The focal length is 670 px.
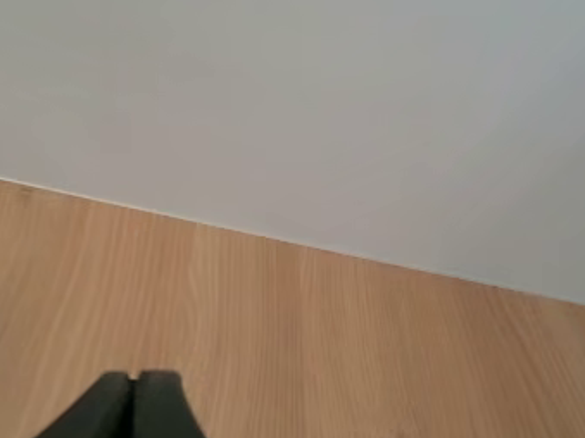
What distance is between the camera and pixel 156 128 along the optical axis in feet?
1.532

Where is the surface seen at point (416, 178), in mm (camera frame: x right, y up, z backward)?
(89, 30, -501)

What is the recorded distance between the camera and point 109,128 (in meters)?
0.465

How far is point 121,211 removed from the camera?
502mm

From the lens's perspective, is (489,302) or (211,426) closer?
(211,426)

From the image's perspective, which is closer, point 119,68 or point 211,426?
point 211,426

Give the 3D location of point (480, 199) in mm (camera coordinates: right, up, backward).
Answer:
(138, 15, -514)

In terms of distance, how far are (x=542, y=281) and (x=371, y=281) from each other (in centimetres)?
14.8

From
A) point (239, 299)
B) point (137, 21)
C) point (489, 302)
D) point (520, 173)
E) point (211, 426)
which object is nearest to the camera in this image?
point (211, 426)

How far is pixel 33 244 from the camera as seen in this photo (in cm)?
44.7

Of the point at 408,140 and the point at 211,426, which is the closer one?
the point at 211,426

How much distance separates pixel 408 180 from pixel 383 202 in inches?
1.00

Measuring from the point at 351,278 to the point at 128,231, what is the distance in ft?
0.566

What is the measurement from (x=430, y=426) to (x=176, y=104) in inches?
10.59

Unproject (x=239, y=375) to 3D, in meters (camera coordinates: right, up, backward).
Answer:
(-0.034, -0.098, -0.418)

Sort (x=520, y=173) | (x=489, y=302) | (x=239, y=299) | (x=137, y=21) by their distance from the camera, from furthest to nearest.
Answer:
(x=489, y=302) > (x=520, y=173) > (x=239, y=299) > (x=137, y=21)

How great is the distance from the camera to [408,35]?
1.419 feet

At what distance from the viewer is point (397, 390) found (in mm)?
449

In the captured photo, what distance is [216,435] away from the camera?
38.0cm

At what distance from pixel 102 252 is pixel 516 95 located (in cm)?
30.1

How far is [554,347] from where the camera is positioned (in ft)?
1.741

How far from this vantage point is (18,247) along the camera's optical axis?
441mm

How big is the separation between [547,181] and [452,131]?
86 millimetres
